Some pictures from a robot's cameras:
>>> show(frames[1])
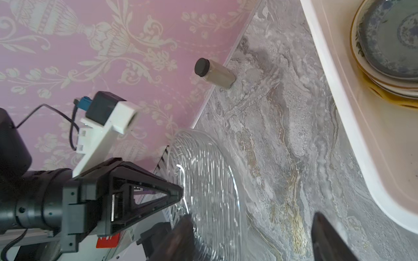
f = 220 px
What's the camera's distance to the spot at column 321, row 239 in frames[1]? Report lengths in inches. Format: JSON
{"result_in": 3.2}
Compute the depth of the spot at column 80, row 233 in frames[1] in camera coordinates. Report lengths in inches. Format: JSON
{"result_in": 10.0}
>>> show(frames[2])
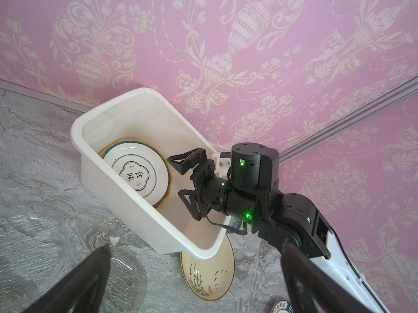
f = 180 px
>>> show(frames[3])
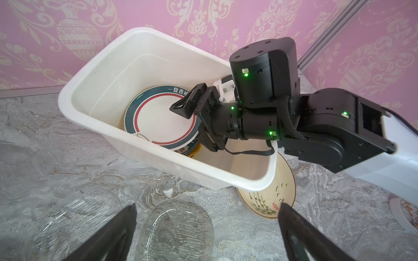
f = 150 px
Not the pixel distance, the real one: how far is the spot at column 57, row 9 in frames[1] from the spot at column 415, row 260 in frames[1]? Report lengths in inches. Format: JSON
{"result_in": 28.4}
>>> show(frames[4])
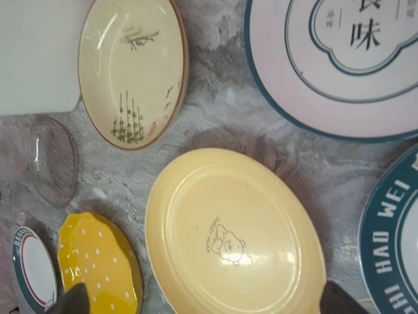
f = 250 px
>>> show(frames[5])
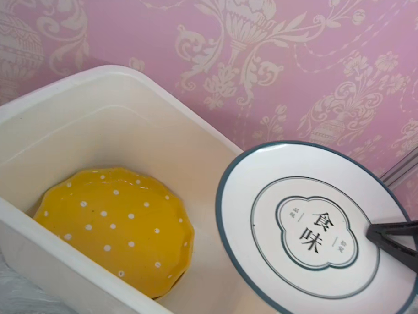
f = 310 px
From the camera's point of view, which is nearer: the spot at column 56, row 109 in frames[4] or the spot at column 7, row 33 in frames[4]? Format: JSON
{"result": "spot at column 7, row 33 in frames[4]"}
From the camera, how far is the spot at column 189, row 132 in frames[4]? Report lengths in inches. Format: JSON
{"result_in": 11.3}
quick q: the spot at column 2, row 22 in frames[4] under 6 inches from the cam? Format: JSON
{"result": false}
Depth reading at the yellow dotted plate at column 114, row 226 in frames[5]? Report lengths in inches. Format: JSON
{"result_in": 18.6}
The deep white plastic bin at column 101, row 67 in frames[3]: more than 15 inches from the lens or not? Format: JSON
{"result": false}
